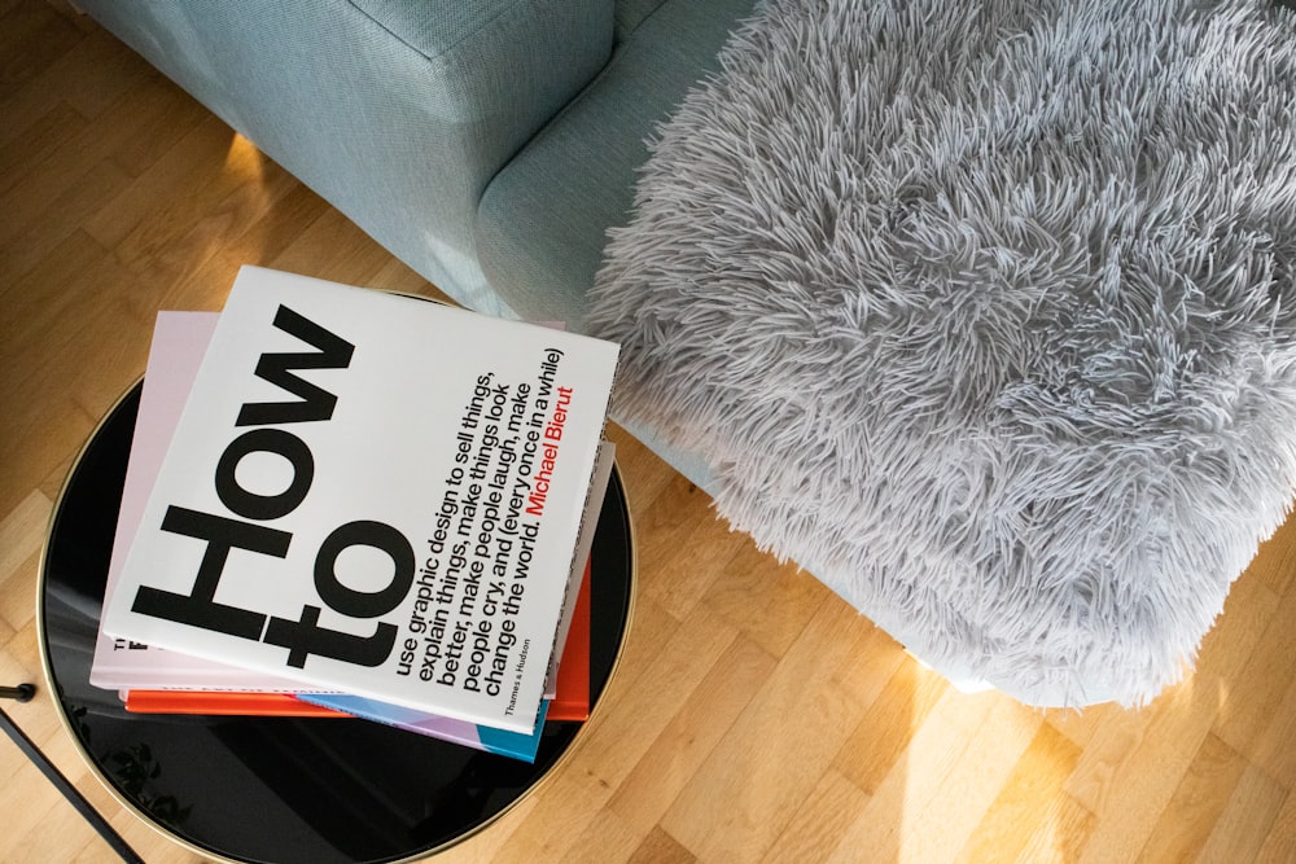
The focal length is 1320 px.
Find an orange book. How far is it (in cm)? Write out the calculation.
Pixel: (289, 705)
Opposite edges: (126, 709), (589, 658)
Size in the image = √((589 − 126)² + (709 − 658)²) = 466 px
True size ≈ 28.8 cm
Depth = focal length × true size / size in the image = 1320 × 28.8 / 466 = 81.6 cm
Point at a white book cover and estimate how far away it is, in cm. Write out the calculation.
Pixel: (372, 500)
Opposite edges: (127, 555), (598, 446)
Size in the image = √((598 − 127)² + (555 − 446)²) = 483 px
True size ≈ 27.4 cm
Depth = focal length × true size / size in the image = 1320 × 27.4 / 483 = 74.9 cm
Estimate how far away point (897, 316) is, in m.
0.899
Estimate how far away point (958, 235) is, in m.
0.918
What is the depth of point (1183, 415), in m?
0.875
